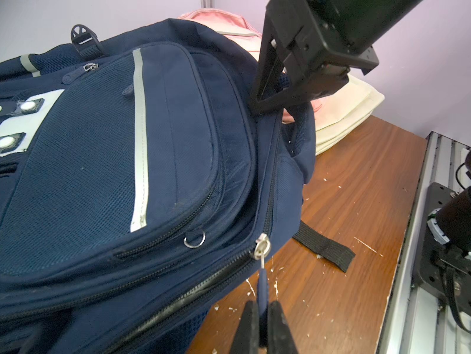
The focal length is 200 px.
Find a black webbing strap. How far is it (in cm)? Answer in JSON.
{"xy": [333, 251], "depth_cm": 22.5}
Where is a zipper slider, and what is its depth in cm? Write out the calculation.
Position in the image: (81, 70)
Opposite edges: (62, 82), (95, 63)
Apparent size = sqrt((95 - 62)^2 + (82 - 63)^2) = 38 px
Real size: about 3.9 cm
Distance = focal length * real size / apparent size = 200 * 3.9 / 38 = 20.5 cm
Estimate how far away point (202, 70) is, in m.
0.195
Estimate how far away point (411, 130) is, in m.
0.474
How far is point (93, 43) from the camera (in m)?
0.236
